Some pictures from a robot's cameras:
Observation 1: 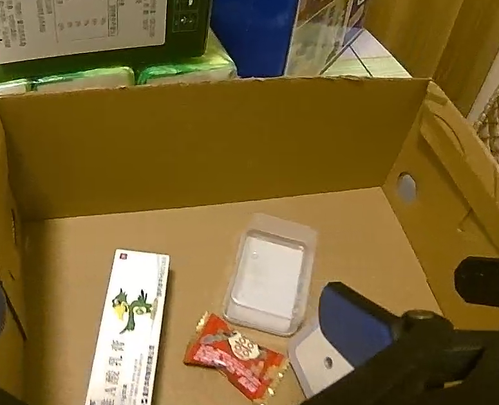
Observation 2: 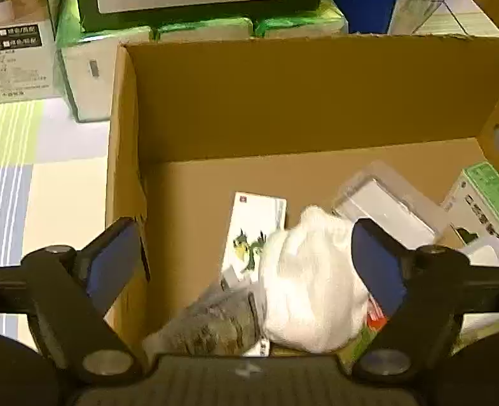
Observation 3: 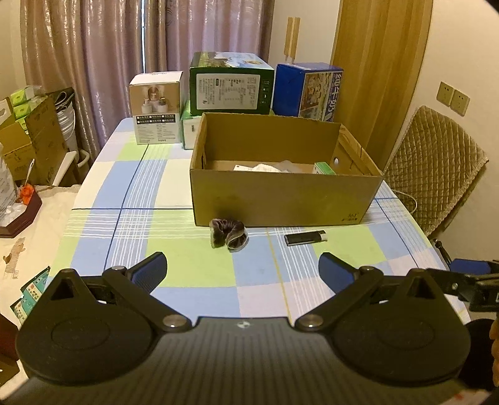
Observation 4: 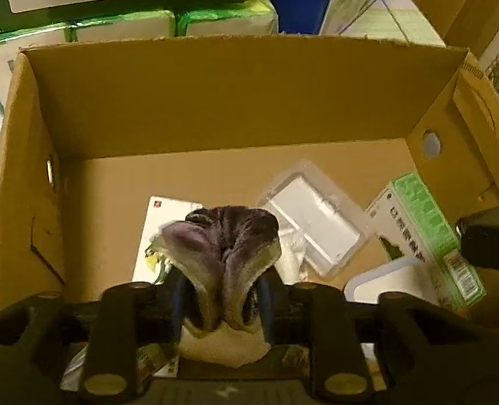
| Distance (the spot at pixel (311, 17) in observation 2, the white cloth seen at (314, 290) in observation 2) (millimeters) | 235 |
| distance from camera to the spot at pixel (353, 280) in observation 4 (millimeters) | 298 |
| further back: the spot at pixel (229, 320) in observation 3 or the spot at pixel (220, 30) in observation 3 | spot at pixel (220, 30) in observation 3 |
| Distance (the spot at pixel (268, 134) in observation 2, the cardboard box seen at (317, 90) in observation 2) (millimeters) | 59 |
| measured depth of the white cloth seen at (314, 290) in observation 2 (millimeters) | 282 |
